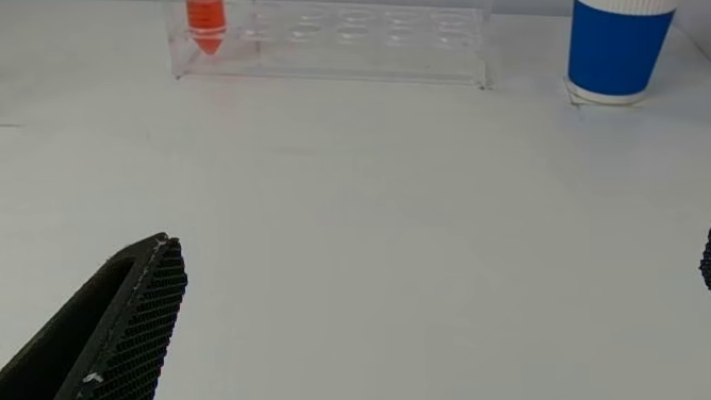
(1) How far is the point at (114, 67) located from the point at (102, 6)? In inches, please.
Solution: 6.1 in.
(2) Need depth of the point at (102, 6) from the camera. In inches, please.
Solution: 26.8 in.
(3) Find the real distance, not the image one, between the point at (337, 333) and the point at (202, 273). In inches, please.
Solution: 3.1 in.
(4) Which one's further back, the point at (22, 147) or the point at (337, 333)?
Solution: The point at (22, 147).
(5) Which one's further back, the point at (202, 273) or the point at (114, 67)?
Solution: The point at (114, 67).
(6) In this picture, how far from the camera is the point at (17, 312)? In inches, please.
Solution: 12.5 in.
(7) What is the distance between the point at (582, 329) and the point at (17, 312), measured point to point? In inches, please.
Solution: 10.1 in.
